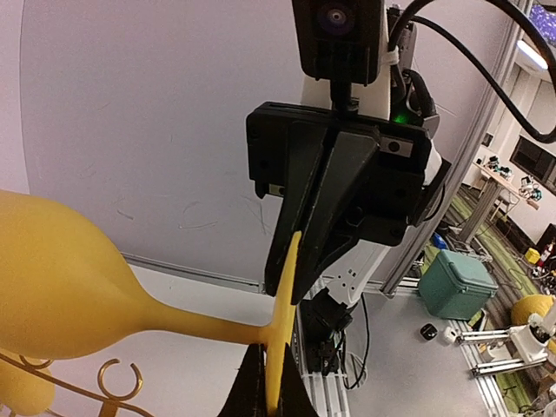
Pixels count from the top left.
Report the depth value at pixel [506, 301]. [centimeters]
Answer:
217.0 centimeters.
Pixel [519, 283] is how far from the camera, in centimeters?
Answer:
250.7 centimeters.
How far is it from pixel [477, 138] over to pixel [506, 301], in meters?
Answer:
2.729 meters.
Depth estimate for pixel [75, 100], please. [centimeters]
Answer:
51.0 centimeters.
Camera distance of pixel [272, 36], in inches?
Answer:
18.9 inches.
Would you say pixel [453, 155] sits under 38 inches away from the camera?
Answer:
Yes.
